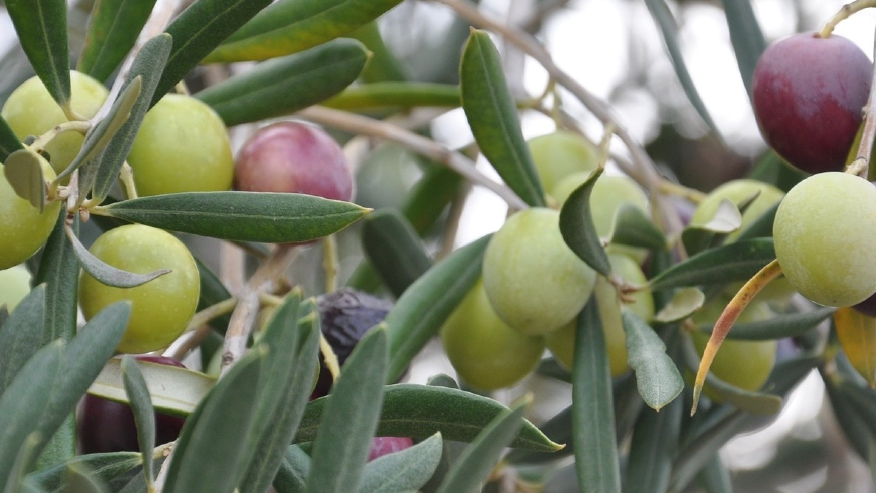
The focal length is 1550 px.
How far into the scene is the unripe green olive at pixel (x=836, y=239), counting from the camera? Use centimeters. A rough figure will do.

approx. 25 cm

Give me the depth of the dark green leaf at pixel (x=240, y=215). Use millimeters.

approx. 270 mm

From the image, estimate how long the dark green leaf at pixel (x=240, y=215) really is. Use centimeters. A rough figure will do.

approx. 5 cm

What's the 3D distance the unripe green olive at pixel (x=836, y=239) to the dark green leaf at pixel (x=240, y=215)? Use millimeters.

approx. 100 mm

